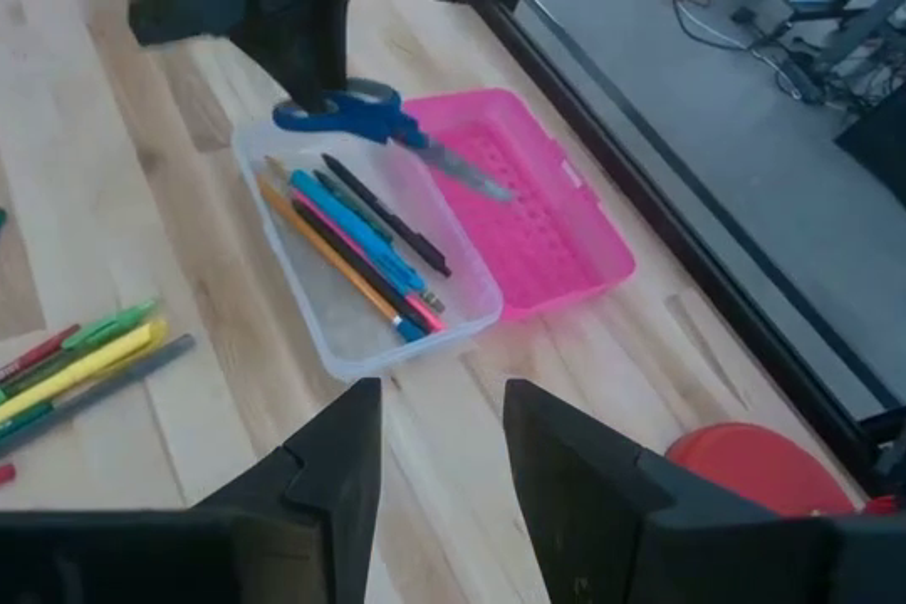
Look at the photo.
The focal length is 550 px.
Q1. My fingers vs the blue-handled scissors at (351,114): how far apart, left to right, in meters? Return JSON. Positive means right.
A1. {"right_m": -0.036}

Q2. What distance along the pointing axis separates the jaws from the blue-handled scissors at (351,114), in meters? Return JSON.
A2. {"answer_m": 0.261}

